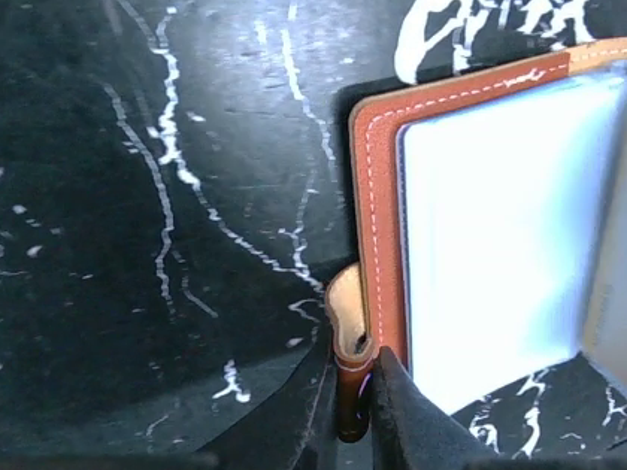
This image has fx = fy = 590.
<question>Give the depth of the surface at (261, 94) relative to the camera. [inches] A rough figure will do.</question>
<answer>5 in</answer>
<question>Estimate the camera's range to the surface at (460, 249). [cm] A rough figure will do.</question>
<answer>15 cm</answer>
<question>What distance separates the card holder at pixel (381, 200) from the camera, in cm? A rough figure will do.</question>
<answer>14 cm</answer>
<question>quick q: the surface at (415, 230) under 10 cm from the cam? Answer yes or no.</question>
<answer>no</answer>
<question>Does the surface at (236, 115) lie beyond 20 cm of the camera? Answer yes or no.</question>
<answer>no</answer>
